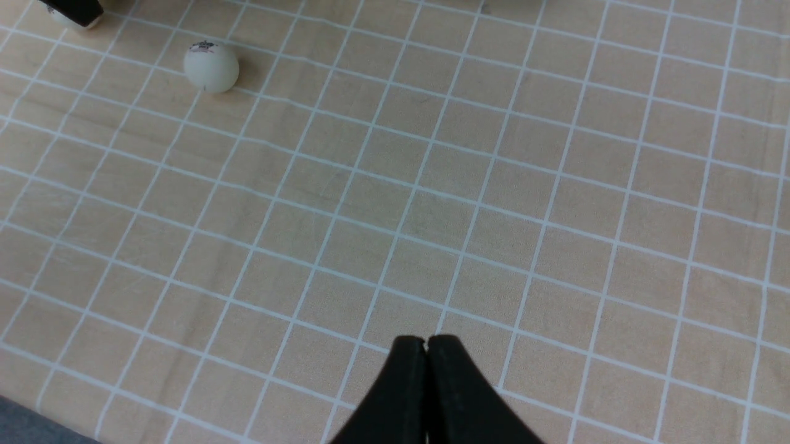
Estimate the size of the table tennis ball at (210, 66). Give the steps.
Actual size ≈ 3.6 cm
Opposite edges: (205, 90), (217, 43)
Apparent size = √((217 − 205)² + (90 − 43)²) = 49 px
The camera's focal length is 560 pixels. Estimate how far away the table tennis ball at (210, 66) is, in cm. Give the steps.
Distance = focal length × actual size ÷ apparent size = 560 × 3.6 ÷ 49 = 41.1 cm
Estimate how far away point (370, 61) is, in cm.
44.6
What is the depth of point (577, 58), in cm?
43.2
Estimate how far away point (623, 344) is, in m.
0.36
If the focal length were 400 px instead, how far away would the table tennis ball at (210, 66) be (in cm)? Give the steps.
Distance = focal length × actual size ÷ apparent size = 400 × 3.6 ÷ 49 = 29.4 cm
